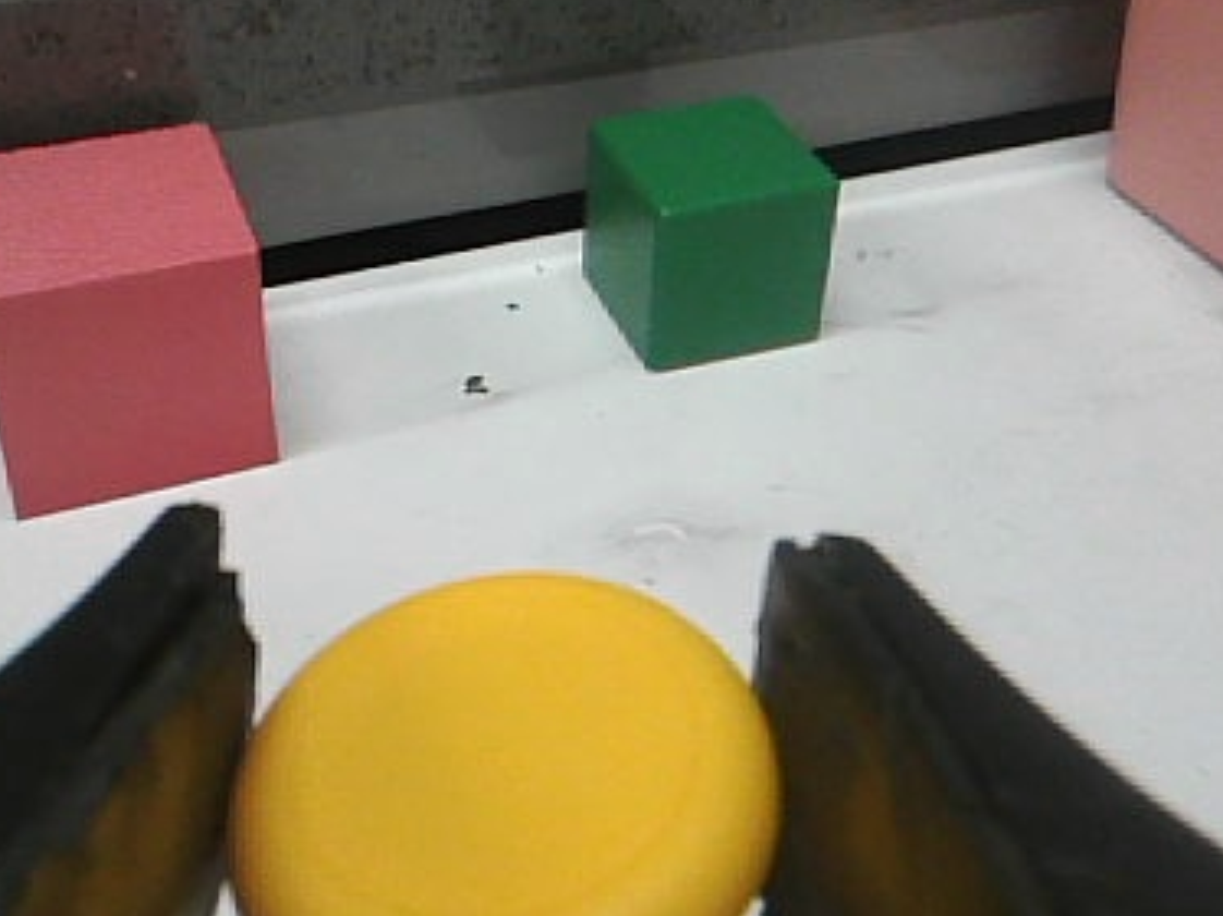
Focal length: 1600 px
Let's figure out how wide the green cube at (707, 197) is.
Roughly 2.5 inches.
